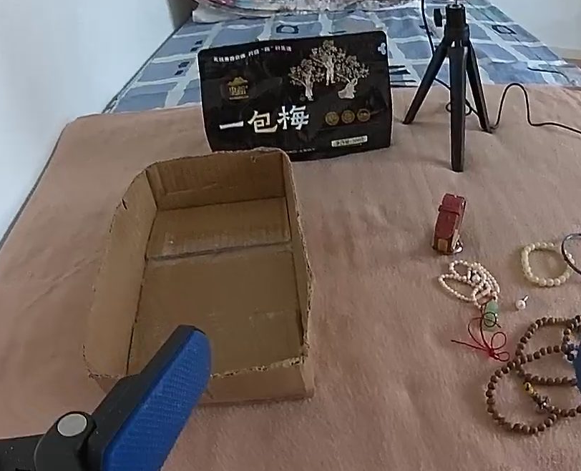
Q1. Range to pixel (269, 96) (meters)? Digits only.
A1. 0.529

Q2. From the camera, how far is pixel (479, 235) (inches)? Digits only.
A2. 16.8

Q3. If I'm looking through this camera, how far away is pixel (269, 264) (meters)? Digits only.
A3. 0.424

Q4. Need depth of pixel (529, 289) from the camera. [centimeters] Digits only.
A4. 36.5

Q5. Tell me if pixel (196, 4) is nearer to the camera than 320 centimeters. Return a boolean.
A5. True

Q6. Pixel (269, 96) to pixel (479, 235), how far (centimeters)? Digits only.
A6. 30.0

